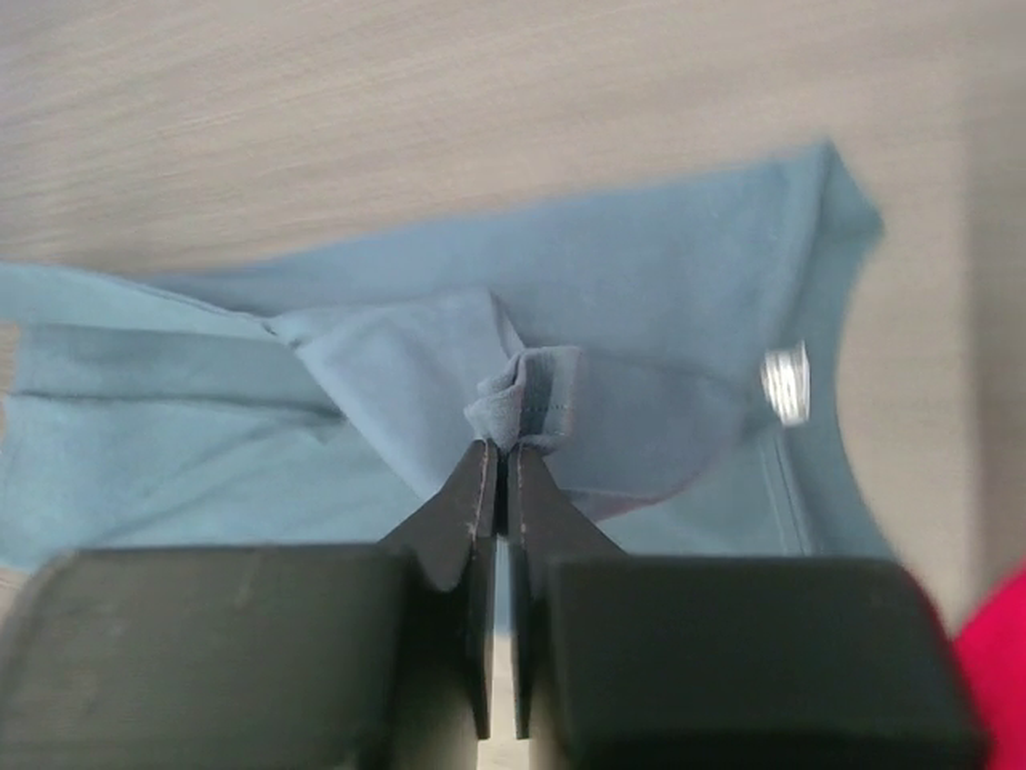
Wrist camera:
white neck label (x, y): <784, 385>
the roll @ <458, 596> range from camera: No roll visible
shirt (x, y): <642, 305>
